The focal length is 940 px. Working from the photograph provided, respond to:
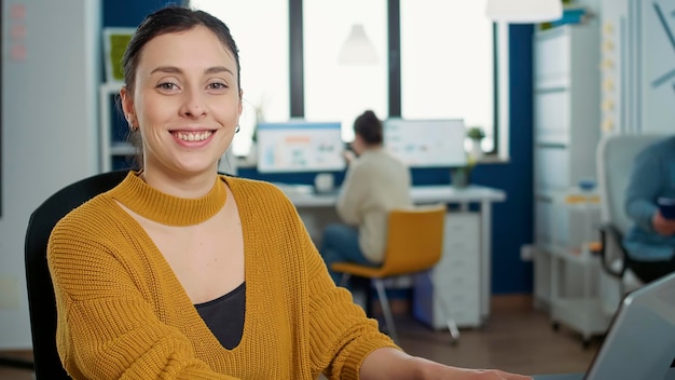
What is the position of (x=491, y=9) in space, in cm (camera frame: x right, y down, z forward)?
(63, -74, 385)

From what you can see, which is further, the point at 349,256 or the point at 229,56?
the point at 349,256

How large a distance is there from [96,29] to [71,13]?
0.41 metres

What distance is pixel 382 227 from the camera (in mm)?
4551

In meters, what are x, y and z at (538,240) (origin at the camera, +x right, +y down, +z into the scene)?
(1.26, 0.31, 5.86)

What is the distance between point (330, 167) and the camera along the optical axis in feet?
18.0

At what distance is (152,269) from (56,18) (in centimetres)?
359

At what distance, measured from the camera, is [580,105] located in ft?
17.8

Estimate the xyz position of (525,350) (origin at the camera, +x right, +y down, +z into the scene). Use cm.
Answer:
(95, 81, 472)

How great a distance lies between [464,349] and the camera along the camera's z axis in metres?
4.80

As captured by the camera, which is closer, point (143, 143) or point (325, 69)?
point (143, 143)

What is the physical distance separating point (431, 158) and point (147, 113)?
14.7 ft

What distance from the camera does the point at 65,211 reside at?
4.72 ft

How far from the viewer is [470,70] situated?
6.01m

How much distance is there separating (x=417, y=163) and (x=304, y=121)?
75cm

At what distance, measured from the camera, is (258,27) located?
5.73 meters

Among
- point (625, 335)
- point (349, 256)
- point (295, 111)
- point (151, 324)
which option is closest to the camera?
point (625, 335)

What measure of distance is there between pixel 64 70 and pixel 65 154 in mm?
411

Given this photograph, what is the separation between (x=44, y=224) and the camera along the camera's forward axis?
1.41m

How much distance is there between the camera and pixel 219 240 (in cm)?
141

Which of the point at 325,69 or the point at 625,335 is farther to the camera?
the point at 325,69

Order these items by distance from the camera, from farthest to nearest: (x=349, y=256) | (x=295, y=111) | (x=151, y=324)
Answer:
(x=295, y=111), (x=349, y=256), (x=151, y=324)

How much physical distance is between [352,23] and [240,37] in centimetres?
70
